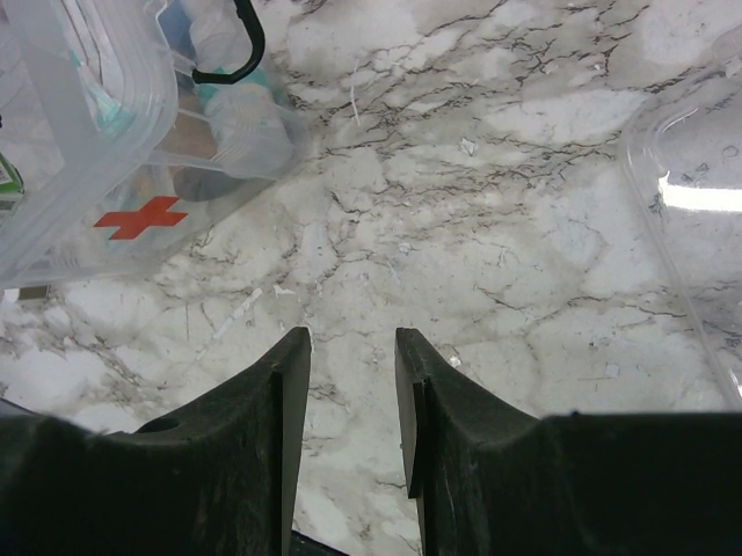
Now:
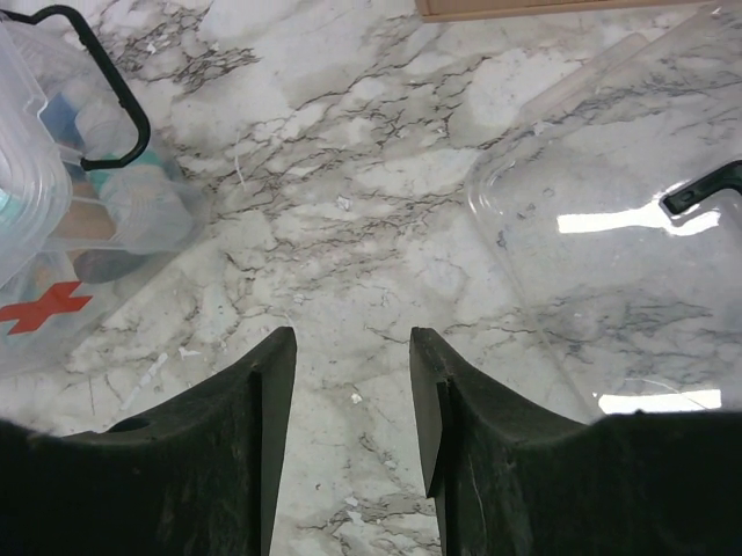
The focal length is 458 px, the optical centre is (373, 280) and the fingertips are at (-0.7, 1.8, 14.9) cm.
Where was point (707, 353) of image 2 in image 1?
out of view
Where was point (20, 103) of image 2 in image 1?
[140, 3]
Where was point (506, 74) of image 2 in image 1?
out of view
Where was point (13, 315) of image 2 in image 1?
[115, 222]
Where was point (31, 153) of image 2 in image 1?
[146, 59]
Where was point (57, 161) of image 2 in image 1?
[169, 69]
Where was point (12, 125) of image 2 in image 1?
[129, 28]
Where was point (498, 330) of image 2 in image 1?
[634, 310]
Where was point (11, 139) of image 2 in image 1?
[126, 44]
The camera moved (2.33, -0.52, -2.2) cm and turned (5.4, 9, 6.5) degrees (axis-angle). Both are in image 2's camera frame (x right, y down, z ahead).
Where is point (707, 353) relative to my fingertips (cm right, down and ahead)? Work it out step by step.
Same point in image 1: out of view, so can't triangulate
Depth ≈ 23.1 cm
Right of the camera ≈ 17.1 cm
Down from the camera ≈ 3.8 cm
From the fingertips = (right, down, depth) − fingertips = (17.1, 3.8, 23.1) − (-0.7, 1.8, 14.9) = (17.8, 2.0, 8.2) cm
Between the fingers? no
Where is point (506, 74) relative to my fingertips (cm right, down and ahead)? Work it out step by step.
Same point in image 1: out of view, so can't triangulate
Depth ≈ 25.7 cm
Right of the camera = (x − centre x) × depth ÷ focal length = (506 − 373) × 25.7 ÷ 458 = 7.5 cm
Down from the camera = (y − centre y) × depth ÷ focal length = (74 − 280) × 25.7 ÷ 458 = -11.6 cm
From the fingertips = (right, down, depth) − fingertips = (7.5, -11.6, 25.7) − (-0.7, 1.8, 14.9) = (8.2, -13.4, 10.8) cm
Between the fingers? no
